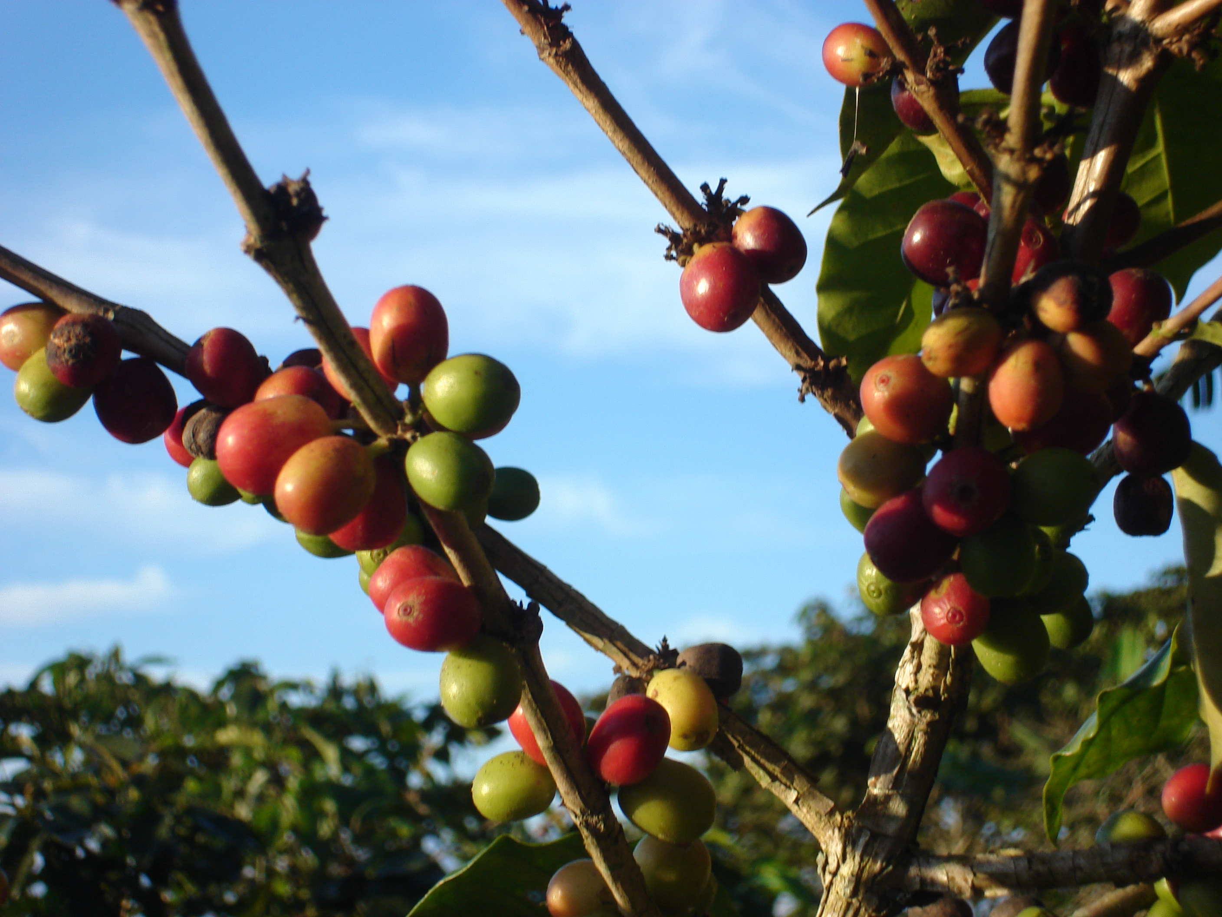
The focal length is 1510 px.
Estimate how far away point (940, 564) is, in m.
0.217
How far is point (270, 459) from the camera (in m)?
0.197
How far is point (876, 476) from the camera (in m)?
0.221
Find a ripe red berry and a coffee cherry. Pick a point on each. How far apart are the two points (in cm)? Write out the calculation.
Ripe red berry: pixel (433, 614), depth ~ 19.8 cm
Coffee cherry: pixel (267, 439), depth ~ 19.6 cm
Gap across the image ~ 3.1 cm
Depth gap = 19.8 - 19.6 = 0.2 cm
Straight-line distance = sqrt(gap across the image**2 + depth gap**2) = sqrt(3.1**2 + 0.2**2) = 3.1 cm
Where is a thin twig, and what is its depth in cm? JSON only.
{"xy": [644, 661], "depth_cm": 25.2}
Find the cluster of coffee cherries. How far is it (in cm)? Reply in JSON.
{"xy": [1022, 445], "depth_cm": 22.0}
